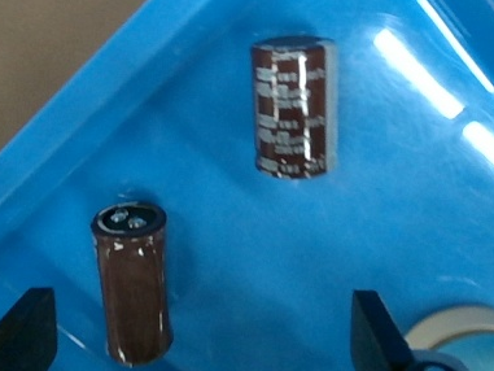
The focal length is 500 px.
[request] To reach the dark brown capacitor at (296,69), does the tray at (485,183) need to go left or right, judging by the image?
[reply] Left.
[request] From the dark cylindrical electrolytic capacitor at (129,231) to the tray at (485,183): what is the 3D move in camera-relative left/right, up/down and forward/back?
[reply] Right 14.2 cm, up 1.6 cm and forward 1.5 cm.
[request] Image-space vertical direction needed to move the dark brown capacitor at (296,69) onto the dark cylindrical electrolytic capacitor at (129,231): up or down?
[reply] Down.
